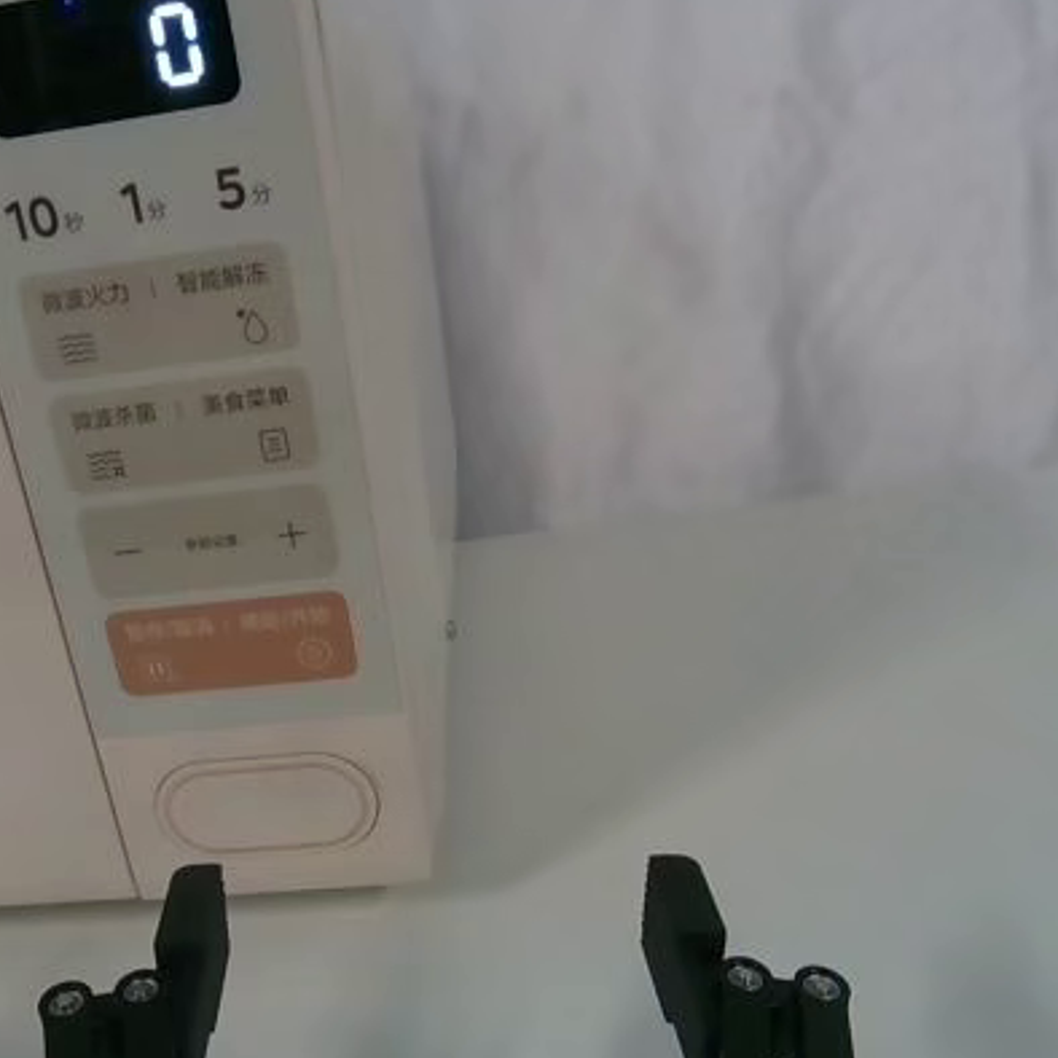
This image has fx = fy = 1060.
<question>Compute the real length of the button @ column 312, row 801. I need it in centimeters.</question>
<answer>approximately 5.6 centimeters</answer>
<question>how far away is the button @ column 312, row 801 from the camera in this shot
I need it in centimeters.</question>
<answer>approximately 26.5 centimeters</answer>
